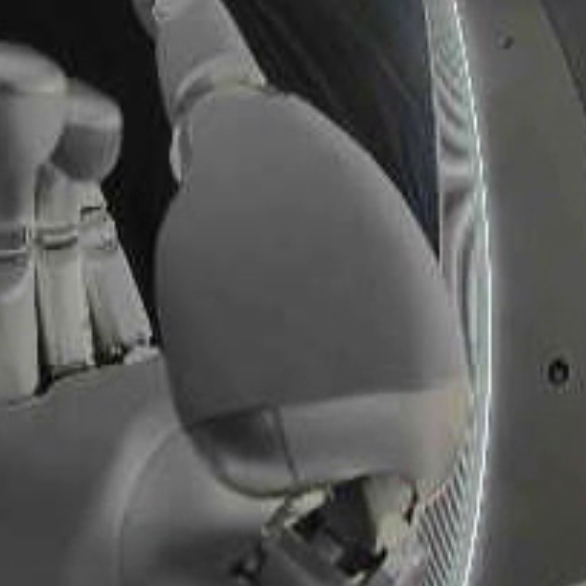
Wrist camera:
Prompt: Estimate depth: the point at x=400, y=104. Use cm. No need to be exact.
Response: 161 centimeters

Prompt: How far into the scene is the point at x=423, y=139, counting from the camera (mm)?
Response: 1797 millimeters

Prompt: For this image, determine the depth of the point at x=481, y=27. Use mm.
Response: 2114 millimeters

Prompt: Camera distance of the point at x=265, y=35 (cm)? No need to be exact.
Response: 91 centimeters

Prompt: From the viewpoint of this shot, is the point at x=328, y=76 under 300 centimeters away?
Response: yes

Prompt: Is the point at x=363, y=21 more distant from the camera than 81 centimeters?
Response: yes

